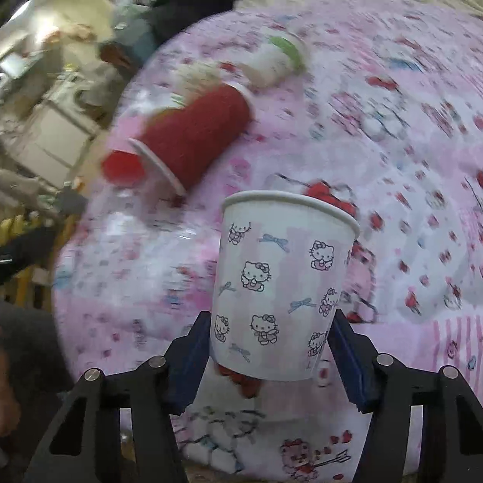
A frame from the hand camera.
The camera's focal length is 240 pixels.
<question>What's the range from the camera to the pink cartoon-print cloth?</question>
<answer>Around 7.5 inches</answer>
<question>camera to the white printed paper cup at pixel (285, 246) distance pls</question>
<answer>Around 3.2 inches</answer>
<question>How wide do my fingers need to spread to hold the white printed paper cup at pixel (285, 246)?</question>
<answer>Around 2.0 inches</answer>
